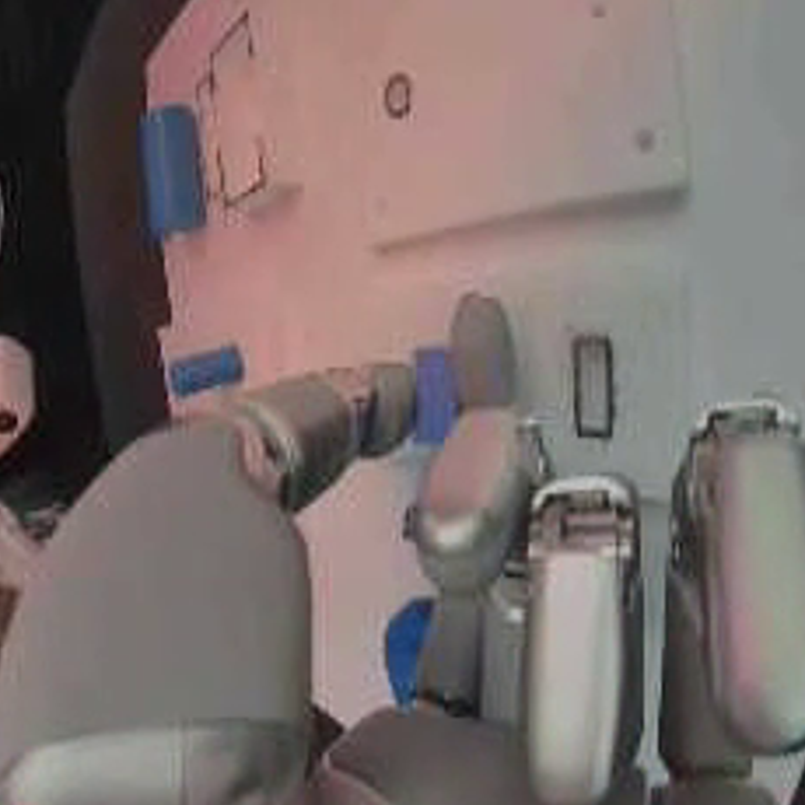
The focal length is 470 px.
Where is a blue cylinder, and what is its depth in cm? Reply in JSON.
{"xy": [169, 141], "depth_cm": 23.8}
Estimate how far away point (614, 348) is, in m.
0.119
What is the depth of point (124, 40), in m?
0.330
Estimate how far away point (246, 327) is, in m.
0.248
